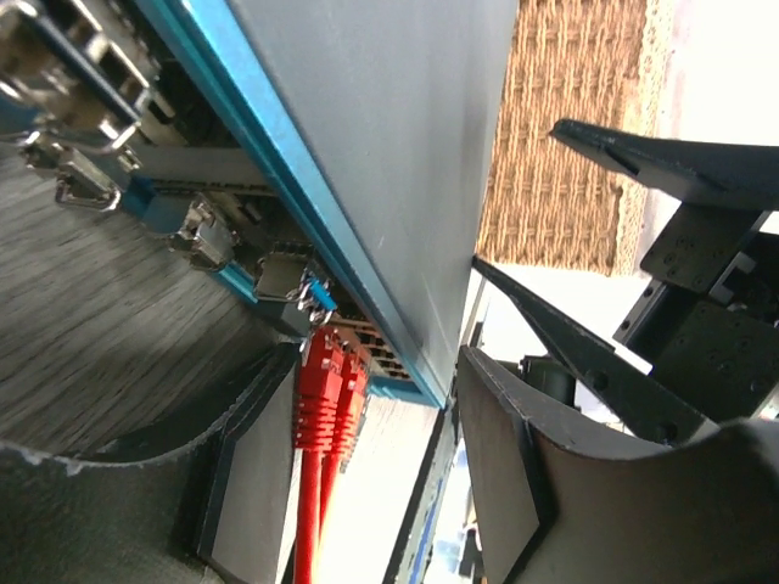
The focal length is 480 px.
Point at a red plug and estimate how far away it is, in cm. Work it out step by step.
Location: (356, 376)
Edge pixels: (320, 539), (359, 358)
Size in the image = √((359 - 320)² + (539 - 358)²) = 185 px
Real size ≈ 5.6 cm
Distance = focal length × real size / size in the image = 480 × 5.6 / 185 = 14.5 cm
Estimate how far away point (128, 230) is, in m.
0.089
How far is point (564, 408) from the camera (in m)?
0.094
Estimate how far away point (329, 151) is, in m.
0.068
